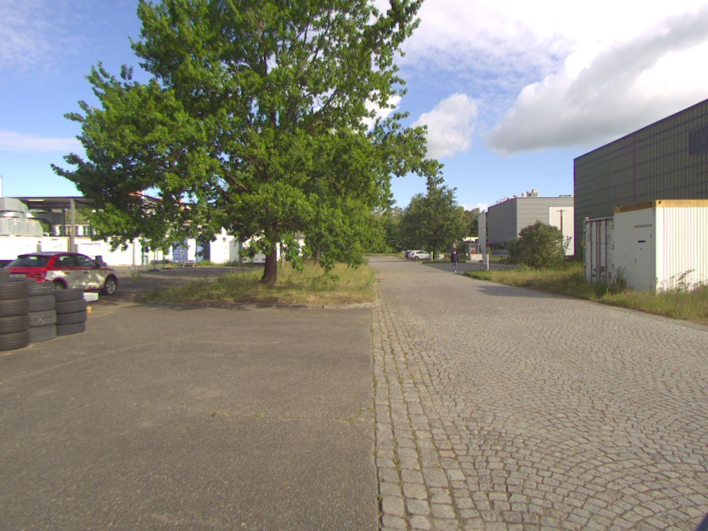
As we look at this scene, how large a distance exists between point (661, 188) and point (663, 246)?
85.5 ft

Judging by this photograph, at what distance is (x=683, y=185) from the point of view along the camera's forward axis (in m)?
33.3

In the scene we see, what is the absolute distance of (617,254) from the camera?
1639 cm

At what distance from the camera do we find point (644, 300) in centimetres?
1267

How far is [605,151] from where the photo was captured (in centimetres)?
4405

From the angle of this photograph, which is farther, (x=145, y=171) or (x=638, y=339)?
(x=145, y=171)

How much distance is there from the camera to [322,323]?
1020 centimetres

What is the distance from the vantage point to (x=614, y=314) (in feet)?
36.6

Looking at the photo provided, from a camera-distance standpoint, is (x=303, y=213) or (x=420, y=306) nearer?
(x=303, y=213)

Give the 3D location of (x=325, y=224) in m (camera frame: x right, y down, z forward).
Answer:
(-0.73, -0.99, 12.33)

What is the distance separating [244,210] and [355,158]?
296 cm

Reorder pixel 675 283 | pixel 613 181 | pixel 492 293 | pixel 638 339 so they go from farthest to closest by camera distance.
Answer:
1. pixel 613 181
2. pixel 492 293
3. pixel 675 283
4. pixel 638 339

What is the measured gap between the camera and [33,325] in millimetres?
8146

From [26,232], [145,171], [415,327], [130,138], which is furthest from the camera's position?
[26,232]

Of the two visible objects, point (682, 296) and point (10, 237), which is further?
point (10, 237)

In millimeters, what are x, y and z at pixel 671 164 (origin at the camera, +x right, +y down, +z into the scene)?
(22162, -6832, 34531)

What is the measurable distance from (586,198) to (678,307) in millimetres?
40270

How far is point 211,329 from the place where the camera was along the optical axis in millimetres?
9415

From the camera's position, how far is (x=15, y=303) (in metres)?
7.57

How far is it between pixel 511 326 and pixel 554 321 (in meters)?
1.08

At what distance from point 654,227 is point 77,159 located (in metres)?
16.0

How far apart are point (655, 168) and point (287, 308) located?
34554 millimetres

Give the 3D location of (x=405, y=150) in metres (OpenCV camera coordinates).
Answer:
(1.59, -3.43, 15.13)
